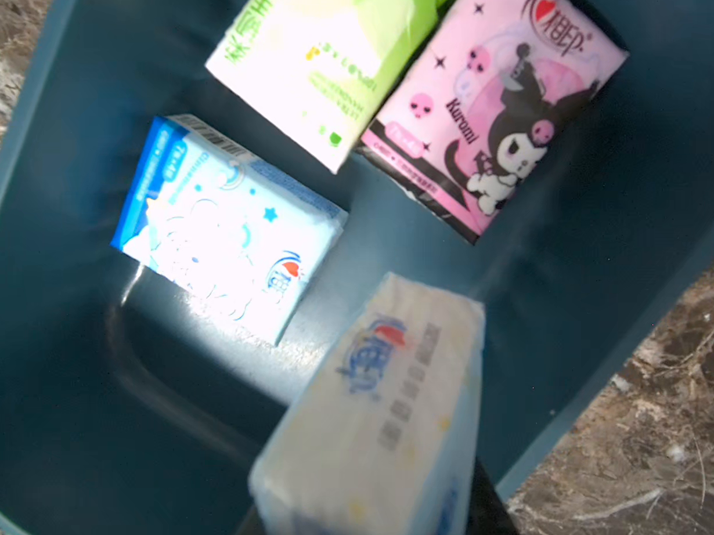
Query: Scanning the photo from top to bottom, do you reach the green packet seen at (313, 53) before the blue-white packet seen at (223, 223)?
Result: Yes.
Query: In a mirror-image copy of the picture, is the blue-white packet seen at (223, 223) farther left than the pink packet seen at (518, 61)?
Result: No.
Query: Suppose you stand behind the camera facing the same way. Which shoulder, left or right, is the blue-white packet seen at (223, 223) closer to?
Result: Left.
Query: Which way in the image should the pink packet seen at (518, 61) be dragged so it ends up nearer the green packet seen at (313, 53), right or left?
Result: Left.
